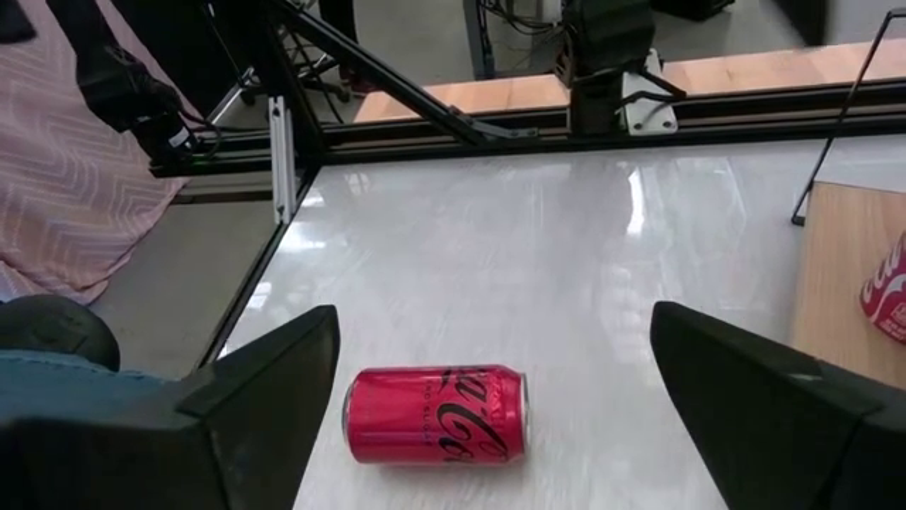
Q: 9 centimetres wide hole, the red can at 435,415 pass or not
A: Yes
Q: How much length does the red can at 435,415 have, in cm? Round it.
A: ~12 centimetres
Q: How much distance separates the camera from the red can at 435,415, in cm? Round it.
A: ~30 centimetres
